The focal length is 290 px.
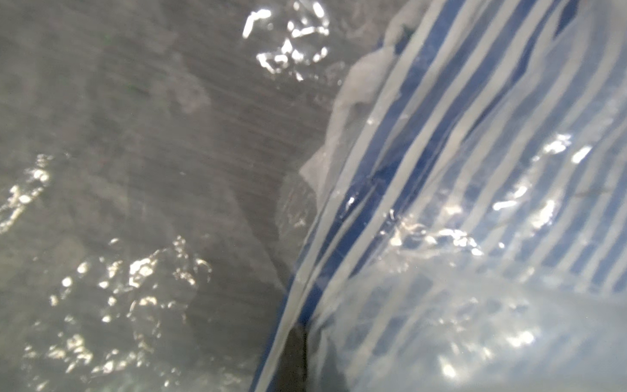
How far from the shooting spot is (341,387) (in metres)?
0.070

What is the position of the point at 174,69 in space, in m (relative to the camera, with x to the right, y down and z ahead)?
(-0.039, -0.034, 0.078)

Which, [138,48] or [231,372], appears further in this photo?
[231,372]

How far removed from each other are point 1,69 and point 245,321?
0.096 meters

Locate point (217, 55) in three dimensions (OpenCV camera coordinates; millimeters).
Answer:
(-28, -38, 80)

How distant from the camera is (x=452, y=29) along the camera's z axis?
0.086 meters

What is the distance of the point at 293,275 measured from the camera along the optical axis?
0.098m

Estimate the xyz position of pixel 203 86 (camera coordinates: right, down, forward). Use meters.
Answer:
(-0.032, -0.030, 0.080)

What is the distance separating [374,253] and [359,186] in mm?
25

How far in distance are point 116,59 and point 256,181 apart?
0.050m

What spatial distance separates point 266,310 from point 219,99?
65 mm

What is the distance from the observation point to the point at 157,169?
0.269 feet

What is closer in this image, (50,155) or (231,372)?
(50,155)

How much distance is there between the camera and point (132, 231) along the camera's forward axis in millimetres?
84

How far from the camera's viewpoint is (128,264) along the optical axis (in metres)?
0.085

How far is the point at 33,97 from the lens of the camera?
0.072m

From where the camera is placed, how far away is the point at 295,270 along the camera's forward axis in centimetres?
9.8

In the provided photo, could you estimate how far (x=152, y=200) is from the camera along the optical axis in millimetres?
83

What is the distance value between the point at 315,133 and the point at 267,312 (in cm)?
5.7
